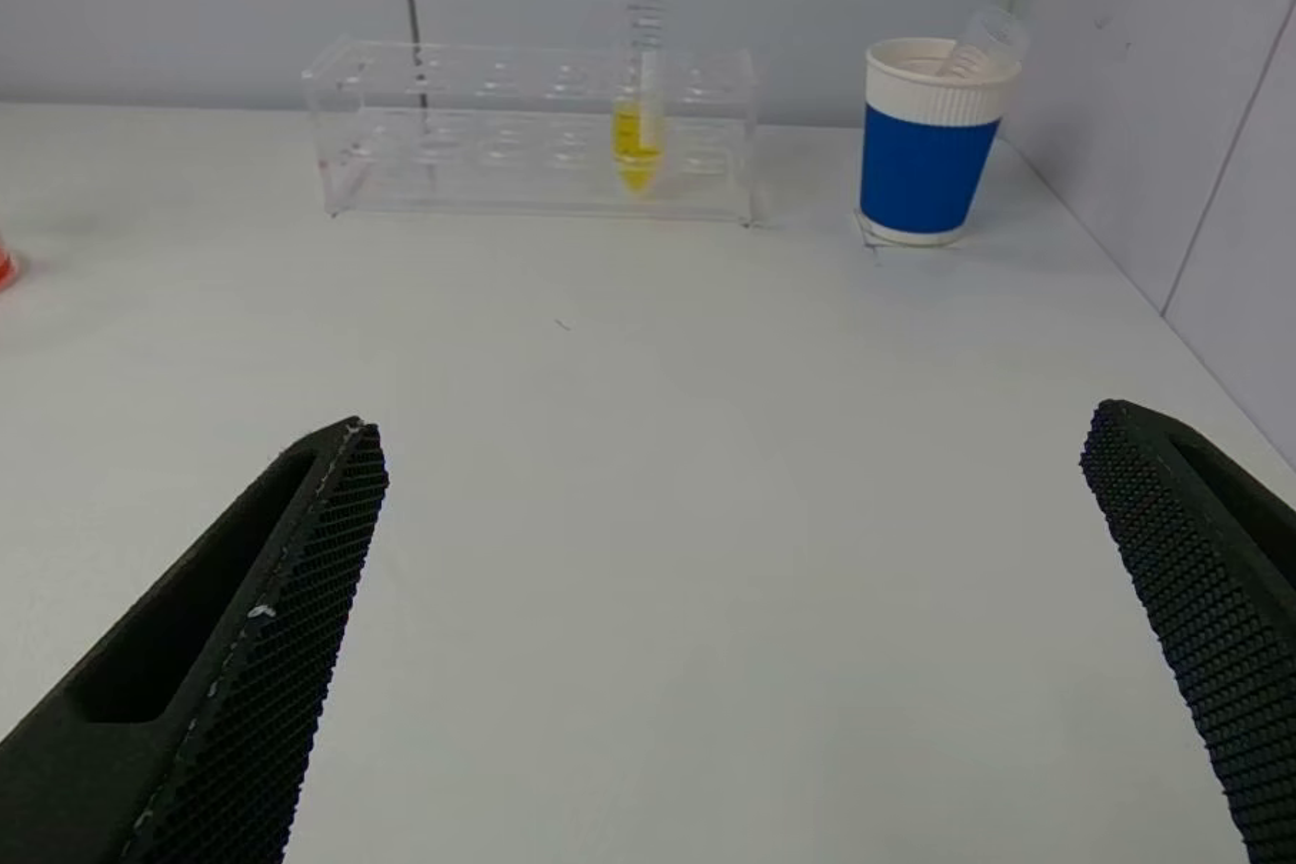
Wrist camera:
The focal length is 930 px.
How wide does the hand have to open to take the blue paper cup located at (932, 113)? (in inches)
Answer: 2.5 in
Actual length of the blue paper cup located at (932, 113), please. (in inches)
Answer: 4.4 in
